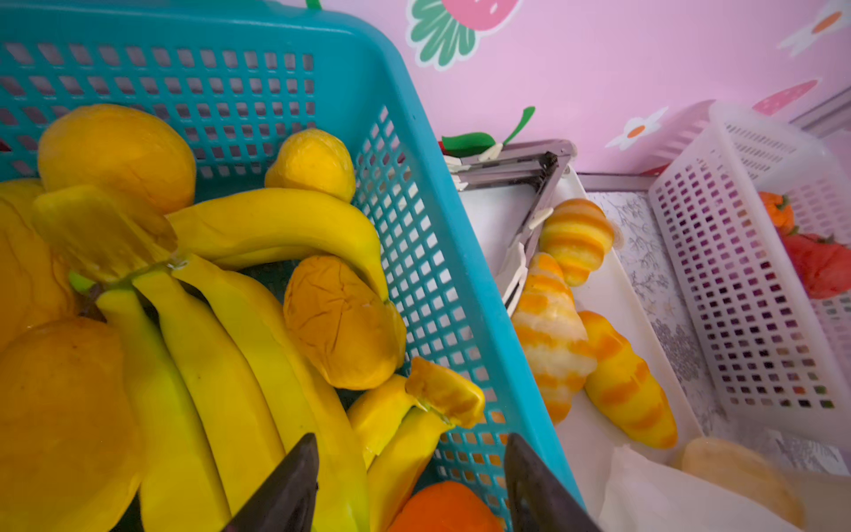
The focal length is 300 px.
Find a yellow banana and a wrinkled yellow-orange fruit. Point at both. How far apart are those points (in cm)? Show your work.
Yellow banana: at (211, 362), depth ≈ 15.7 cm
Wrinkled yellow-orange fruit: at (347, 329), depth ≈ 15.5 cm
Gap in the image plane ≈ 7.4 cm
Depth gap = 15.7 - 15.5 = 0.2 cm
Distance = √(gap in the image plane² + depth gap²) = √(7.4² + 0.2²) = 7.4 cm
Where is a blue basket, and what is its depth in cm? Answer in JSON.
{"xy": [246, 72], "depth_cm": 17.1}
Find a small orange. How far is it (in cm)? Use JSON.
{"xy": [444, 508], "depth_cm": 15.5}
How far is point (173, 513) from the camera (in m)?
0.136
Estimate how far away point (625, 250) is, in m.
0.359
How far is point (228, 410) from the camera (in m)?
0.154
